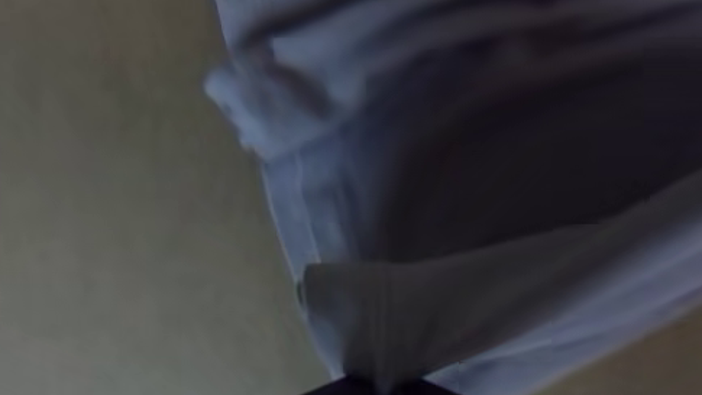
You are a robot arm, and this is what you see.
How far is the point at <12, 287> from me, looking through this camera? Around 17.1 cm.
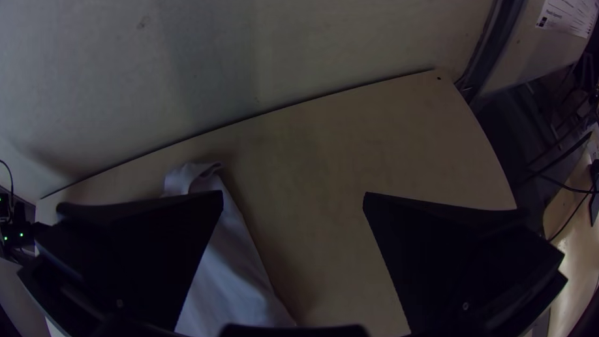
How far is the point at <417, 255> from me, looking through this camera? Around 6.7 cm.
